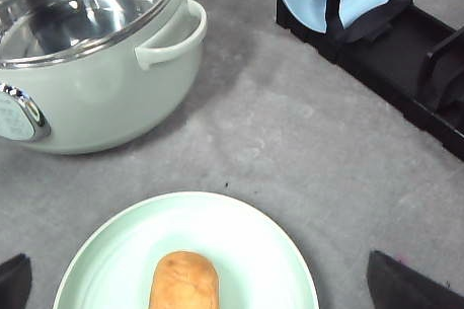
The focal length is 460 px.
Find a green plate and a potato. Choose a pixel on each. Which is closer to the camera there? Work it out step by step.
Green plate: at (267, 295), depth ≈ 36.0 cm
Potato: at (184, 295), depth ≈ 31.9 cm
Comparison: 31.9 < 36.0
Closer: potato
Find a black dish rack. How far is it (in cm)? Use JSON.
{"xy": [450, 83], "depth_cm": 43.9}
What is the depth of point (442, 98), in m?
0.43
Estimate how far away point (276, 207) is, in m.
0.41
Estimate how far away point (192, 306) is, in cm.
31.4
